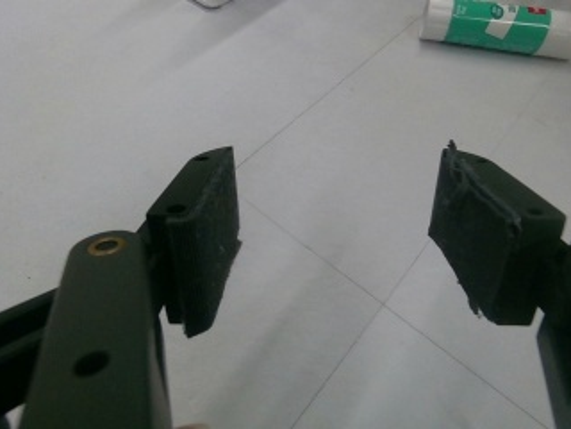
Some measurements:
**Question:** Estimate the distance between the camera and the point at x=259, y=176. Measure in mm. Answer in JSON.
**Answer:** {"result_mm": 188}

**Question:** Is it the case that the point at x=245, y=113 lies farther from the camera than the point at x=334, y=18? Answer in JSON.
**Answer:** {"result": false}

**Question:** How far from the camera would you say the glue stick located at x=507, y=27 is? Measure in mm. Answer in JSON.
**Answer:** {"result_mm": 219}

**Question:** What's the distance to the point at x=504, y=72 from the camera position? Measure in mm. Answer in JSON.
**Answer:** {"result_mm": 227}

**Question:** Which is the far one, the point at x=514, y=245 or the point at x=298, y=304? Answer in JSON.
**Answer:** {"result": "point at x=298, y=304"}

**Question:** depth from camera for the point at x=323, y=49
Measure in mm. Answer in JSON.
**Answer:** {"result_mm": 240}

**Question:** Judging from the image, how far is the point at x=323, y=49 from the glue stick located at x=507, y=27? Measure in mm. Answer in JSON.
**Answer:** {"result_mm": 109}

